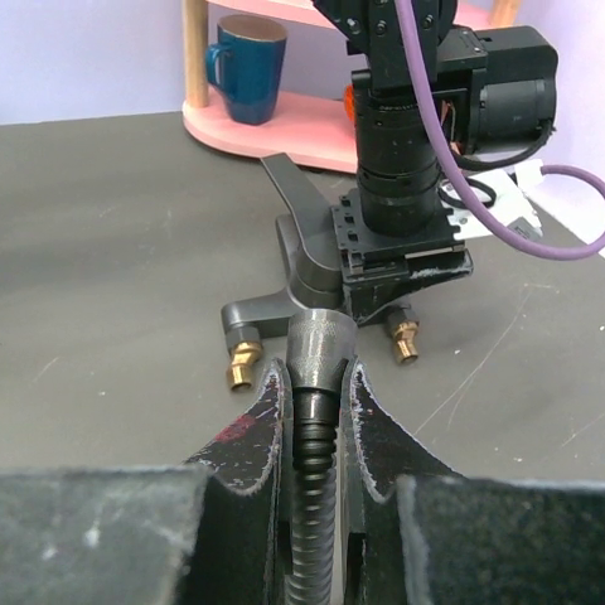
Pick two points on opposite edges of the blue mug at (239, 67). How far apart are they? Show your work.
Actual span ~ 9.3 cm
Opposite edges: (205, 62), (280, 74)
Span in the image = sqrt((280 - 205)**2 + (74 - 62)**2) = 76 px
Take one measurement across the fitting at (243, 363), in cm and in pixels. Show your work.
Actual span ~ 3.9 cm
Opposite edges: (239, 390), (248, 341)
Span in the image = sqrt((248 - 239)**2 + (390 - 341)**2) = 50 px
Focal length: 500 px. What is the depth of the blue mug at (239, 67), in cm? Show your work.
Depth = focal length * actual span / span in the image = 500 * 9.3 / 76 = 61.2 cm
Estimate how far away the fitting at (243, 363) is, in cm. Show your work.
Depth = focal length * actual span / span in the image = 500 * 3.9 / 50 = 39.0 cm
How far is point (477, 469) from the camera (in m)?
0.386
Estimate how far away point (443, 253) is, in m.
0.384
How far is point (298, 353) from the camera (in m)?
0.141
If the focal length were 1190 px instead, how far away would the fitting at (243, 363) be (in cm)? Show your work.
Depth = focal length * actual span / span in the image = 1190 * 3.9 / 50 = 92.8 cm
